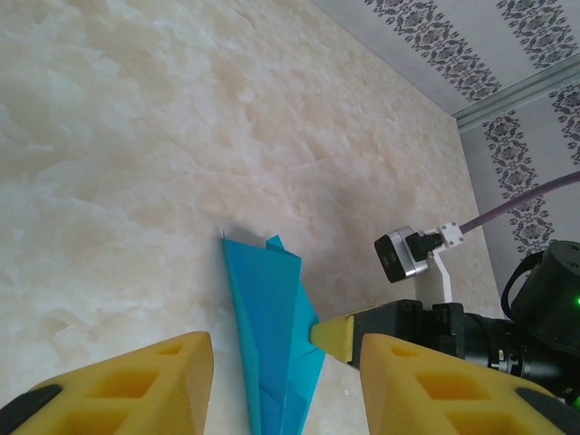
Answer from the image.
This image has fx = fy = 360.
**Question:** Which is farther away in this picture, point (275,126) or point (190,266)? Reply in plain English.
**Answer:** It's point (275,126).

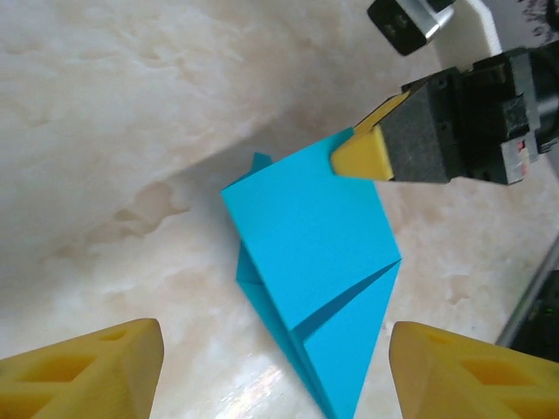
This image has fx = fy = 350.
**Question:** Which is farther away in this picture, point (20,213) or point (191,172)? Reply in plain English.
**Answer:** It's point (191,172).

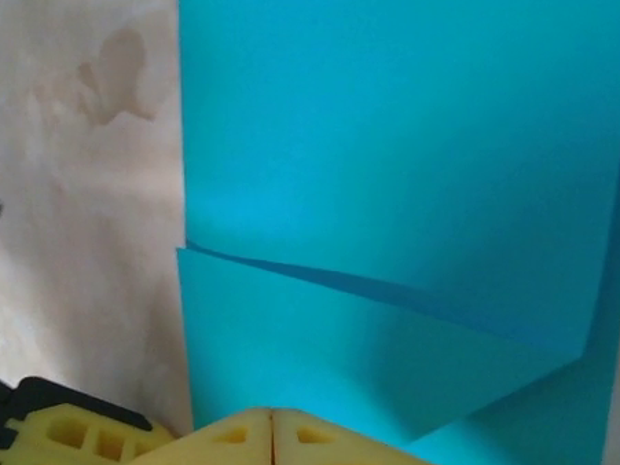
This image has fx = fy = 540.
**Question:** Which is farther away in this picture, point (235,227) or point (364,191)? Reply in plain English.
**Answer:** It's point (235,227).

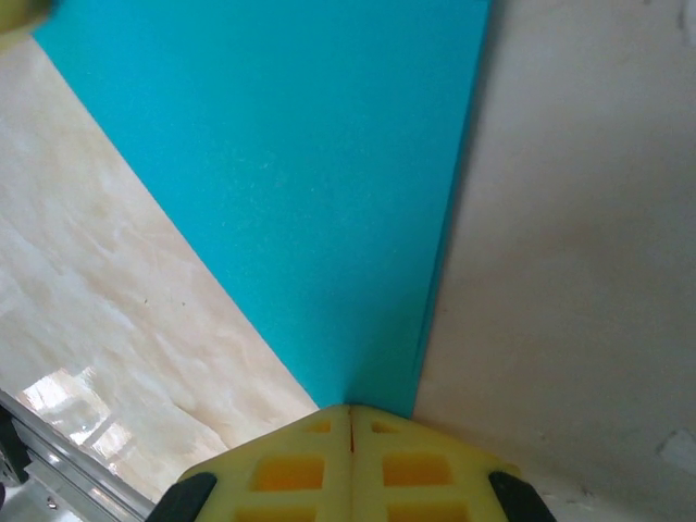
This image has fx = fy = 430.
**Question:** Which is farther away in this picture, point (374,162) or point (325,349)? Reply in plain English.
**Answer:** It's point (325,349).

